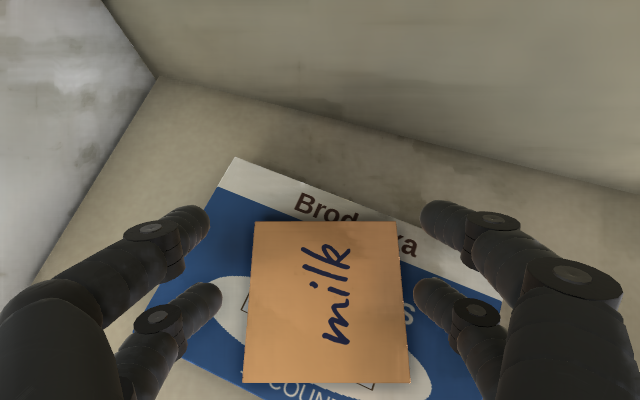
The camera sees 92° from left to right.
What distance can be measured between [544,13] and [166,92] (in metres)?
0.26

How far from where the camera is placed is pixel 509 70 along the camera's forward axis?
0.17 m

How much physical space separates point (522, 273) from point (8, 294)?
0.28 m

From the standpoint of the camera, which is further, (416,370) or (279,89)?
(279,89)

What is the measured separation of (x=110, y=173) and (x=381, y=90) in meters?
0.21

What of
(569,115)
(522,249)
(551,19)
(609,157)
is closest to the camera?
(522,249)

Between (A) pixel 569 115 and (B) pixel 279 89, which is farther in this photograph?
(B) pixel 279 89

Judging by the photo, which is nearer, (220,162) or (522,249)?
(522,249)

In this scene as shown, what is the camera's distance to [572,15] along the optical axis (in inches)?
5.24

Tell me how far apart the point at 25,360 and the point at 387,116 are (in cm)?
22.1

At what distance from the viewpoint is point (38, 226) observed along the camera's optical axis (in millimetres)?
203

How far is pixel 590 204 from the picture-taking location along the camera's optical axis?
8.78 inches

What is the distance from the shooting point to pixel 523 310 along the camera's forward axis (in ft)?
0.21

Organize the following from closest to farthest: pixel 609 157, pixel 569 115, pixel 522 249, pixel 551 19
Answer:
1. pixel 522 249
2. pixel 551 19
3. pixel 569 115
4. pixel 609 157

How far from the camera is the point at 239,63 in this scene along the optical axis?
0.733 ft

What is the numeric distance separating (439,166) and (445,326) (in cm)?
14.2

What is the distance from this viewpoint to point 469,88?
7.24 inches

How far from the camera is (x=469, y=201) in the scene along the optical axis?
0.22 meters

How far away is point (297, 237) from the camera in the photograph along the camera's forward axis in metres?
0.16

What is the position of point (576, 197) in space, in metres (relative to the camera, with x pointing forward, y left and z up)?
(0.225, -0.185, 0.002)

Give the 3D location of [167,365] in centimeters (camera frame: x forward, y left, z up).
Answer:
(10.4, 5.1, -5.5)

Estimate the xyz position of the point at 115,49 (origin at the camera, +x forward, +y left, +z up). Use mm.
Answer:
(223, 146, 107)
